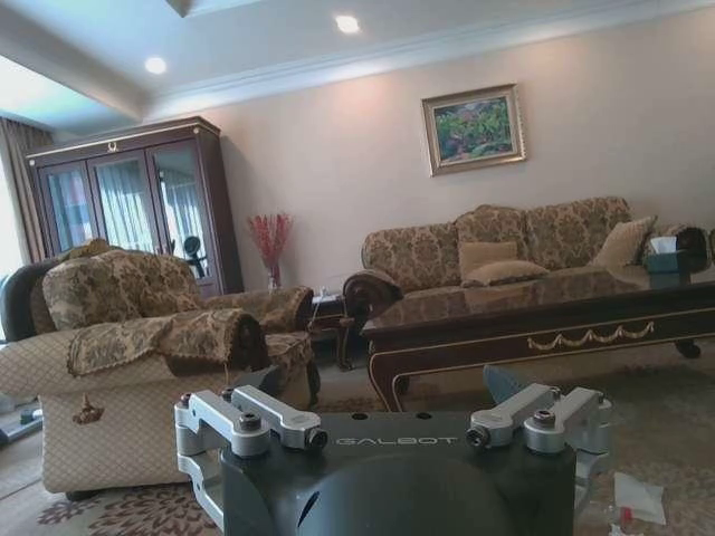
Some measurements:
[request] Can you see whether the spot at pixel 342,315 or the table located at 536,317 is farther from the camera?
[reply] spot at pixel 342,315
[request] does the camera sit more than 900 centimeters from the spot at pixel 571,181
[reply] No
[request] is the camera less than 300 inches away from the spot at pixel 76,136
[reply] Yes
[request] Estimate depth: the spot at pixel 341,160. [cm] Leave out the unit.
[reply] 380
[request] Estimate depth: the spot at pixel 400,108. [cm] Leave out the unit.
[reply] 373
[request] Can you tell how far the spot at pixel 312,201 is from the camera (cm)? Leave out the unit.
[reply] 384
